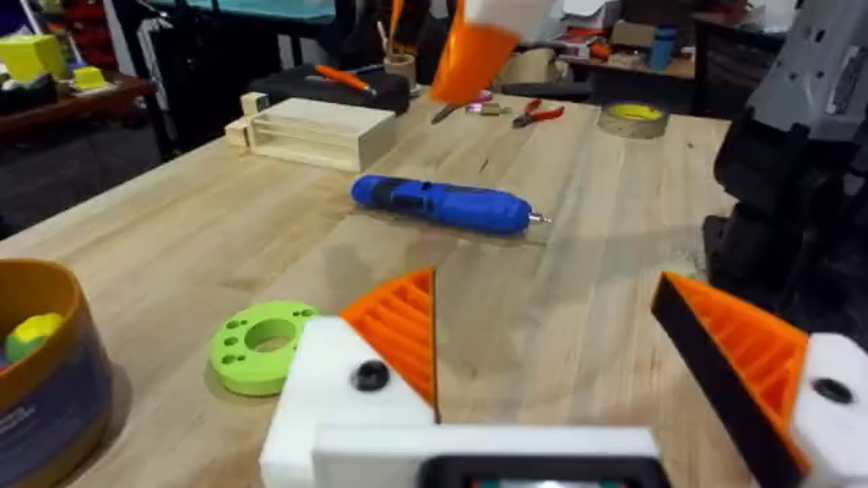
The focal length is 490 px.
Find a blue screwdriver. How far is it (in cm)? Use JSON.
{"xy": [486, 210], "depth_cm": 51.4}
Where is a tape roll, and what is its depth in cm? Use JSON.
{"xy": [634, 121], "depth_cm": 76.2}
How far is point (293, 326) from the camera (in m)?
0.390
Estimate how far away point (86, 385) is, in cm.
29.3
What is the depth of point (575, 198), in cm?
60.7
